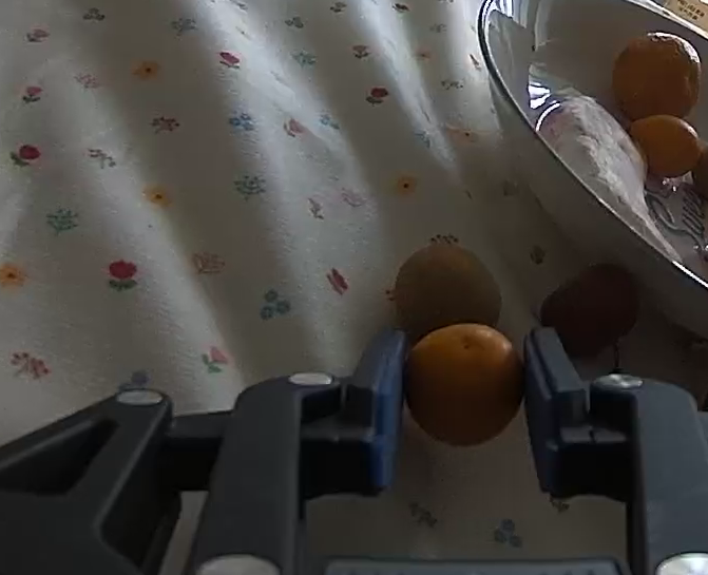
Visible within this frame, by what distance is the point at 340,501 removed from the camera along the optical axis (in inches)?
5.92

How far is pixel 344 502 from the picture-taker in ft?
0.495

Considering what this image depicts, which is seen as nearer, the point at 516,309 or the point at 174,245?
the point at 174,245

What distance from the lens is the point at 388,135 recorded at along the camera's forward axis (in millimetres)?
237

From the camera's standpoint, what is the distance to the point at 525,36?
27.2 centimetres

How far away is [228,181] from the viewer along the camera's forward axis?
0.196 meters

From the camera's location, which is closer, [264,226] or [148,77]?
[264,226]

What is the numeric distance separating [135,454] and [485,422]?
0.070 metres

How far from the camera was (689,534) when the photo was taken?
6.6 centimetres

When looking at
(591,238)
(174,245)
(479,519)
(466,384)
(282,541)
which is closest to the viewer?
(282,541)

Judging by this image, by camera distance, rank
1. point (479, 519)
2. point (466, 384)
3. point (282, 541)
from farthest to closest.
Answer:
1. point (479, 519)
2. point (466, 384)
3. point (282, 541)

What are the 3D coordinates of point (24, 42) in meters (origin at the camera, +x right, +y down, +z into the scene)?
(-0.100, -0.068, 0.211)

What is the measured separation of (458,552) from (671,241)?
153mm

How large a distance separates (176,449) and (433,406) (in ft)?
0.181

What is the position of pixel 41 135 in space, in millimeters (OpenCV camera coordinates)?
(-81, -36, 188)

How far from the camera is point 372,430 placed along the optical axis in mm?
105

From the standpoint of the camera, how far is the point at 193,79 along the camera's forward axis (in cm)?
21.5

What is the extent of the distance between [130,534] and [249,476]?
0.050ft

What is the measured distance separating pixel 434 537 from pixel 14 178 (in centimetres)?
12.4

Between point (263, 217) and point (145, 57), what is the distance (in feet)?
0.233

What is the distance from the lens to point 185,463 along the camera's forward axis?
9.8 centimetres

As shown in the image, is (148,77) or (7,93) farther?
(148,77)

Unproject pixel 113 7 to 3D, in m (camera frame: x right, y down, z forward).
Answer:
(-0.080, -0.086, 0.233)
